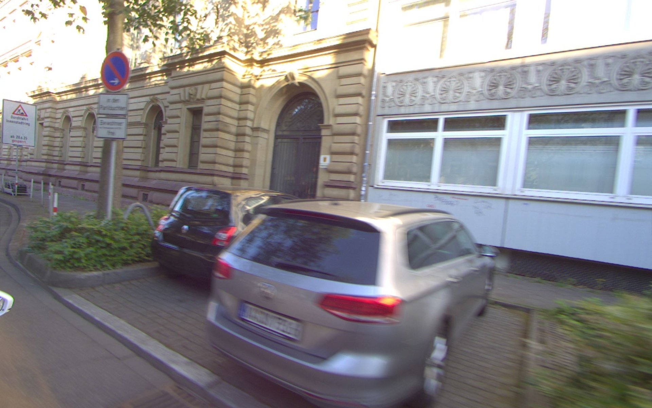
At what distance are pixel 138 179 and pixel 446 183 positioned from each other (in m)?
12.8

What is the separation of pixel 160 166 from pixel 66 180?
9257 millimetres

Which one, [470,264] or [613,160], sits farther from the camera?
[613,160]

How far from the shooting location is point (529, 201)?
7.37 m

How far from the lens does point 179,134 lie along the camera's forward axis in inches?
498

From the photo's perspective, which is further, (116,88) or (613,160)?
(613,160)

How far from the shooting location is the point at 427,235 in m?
2.82

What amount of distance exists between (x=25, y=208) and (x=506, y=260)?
15.4 m

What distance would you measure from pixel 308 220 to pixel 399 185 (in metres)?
7.02

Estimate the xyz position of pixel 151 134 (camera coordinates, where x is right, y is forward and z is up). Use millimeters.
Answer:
(-7790, 14880, 3360)

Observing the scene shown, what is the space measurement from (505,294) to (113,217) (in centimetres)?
686

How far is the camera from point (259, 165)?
11.9 metres

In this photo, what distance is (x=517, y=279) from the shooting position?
7.22 meters

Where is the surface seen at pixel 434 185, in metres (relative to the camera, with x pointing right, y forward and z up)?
(2.75, 8.60, 0.68)

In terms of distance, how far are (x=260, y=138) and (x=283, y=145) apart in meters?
1.92

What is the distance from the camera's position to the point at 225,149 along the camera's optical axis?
11.7m

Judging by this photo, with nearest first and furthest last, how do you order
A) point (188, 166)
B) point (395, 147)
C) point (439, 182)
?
point (439, 182), point (395, 147), point (188, 166)

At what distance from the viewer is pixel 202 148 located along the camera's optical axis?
39.0 feet

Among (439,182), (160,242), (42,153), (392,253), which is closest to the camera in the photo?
(392,253)

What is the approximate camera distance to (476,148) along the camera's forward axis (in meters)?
8.31

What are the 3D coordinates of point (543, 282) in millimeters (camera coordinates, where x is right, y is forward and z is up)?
(4557, 7082, -1409)

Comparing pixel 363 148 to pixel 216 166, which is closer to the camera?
pixel 363 148

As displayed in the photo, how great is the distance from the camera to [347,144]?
969cm
